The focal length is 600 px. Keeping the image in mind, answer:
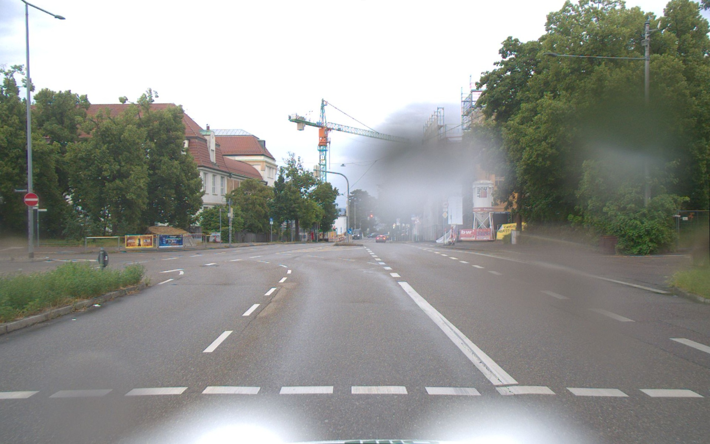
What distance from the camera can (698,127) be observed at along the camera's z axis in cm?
3810

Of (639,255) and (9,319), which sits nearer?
(9,319)

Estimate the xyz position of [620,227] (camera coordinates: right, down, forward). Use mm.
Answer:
(12902, 449, 29685)

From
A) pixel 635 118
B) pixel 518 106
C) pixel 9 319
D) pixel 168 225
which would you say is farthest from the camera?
pixel 168 225

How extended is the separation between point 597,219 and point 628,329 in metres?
22.9

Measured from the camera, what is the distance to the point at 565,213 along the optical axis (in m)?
38.3

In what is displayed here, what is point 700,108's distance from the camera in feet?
116

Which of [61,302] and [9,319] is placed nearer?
[9,319]

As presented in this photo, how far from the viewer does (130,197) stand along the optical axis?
44.8 metres

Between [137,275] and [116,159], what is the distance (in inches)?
1353

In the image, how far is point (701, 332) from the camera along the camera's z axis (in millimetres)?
9079

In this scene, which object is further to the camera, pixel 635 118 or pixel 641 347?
pixel 635 118

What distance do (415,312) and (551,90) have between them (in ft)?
103

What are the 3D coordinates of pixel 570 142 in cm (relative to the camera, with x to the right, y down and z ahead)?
(1173, -406, 3343)

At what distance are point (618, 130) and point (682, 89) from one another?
4772mm

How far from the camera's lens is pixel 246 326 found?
30.1 feet

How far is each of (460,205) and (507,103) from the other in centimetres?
2686

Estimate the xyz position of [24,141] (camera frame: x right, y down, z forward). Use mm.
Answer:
(-25765, -5652, 45811)

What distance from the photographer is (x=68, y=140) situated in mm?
52397

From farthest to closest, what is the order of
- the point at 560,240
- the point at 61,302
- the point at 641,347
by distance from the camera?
1. the point at 560,240
2. the point at 61,302
3. the point at 641,347

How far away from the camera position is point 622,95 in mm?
32794

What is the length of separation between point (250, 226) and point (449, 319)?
68572 mm

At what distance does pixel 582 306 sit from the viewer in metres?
11.6
